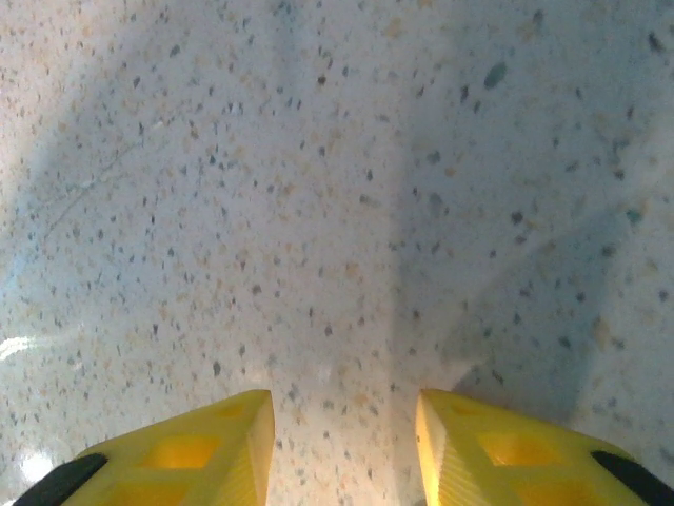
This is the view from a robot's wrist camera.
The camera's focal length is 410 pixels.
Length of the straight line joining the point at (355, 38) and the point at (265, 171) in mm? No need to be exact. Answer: ~40 millimeters.
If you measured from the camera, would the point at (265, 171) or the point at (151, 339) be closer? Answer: The point at (265, 171).
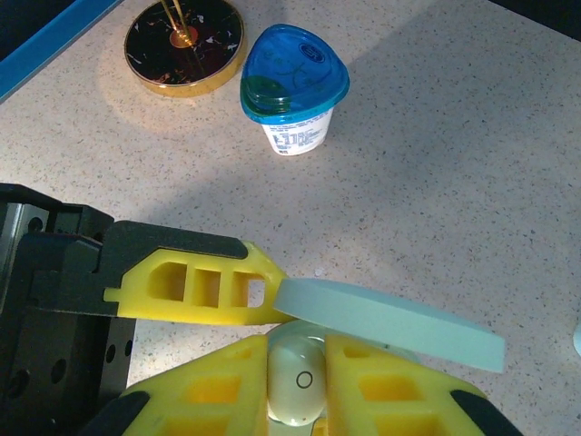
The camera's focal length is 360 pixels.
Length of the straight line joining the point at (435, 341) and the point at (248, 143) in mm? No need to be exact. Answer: ~366 millimeters.
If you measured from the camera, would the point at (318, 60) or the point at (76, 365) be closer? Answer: The point at (76, 365).
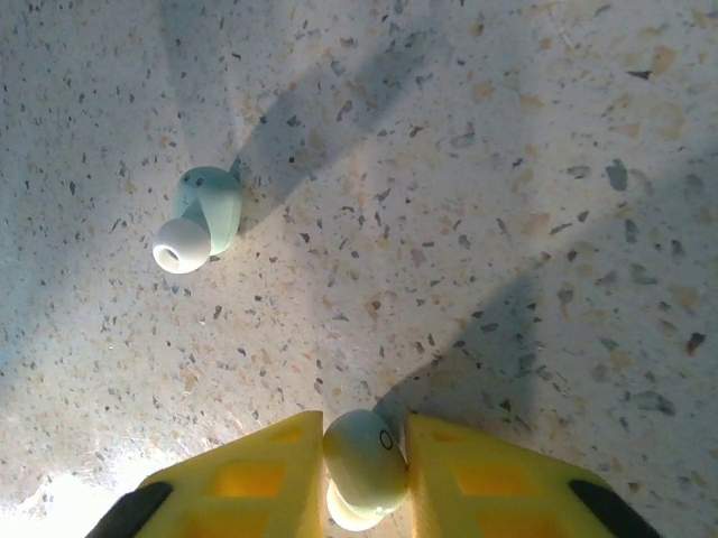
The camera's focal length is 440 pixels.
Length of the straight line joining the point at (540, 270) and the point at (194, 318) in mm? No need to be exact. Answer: ~91 millimeters.
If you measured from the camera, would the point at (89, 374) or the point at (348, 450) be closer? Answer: The point at (348, 450).
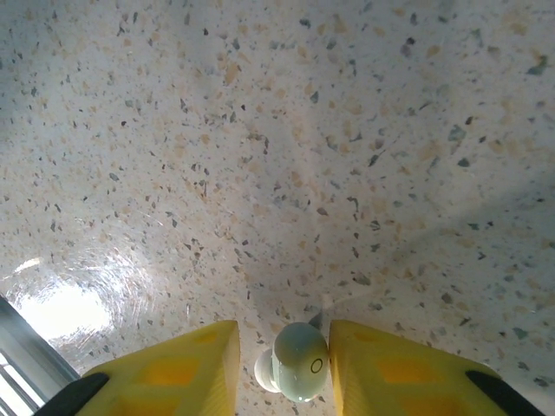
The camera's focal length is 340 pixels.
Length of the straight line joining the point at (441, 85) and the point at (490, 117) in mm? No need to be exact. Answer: ~12 millimeters.
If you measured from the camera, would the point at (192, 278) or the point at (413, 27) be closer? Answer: The point at (413, 27).
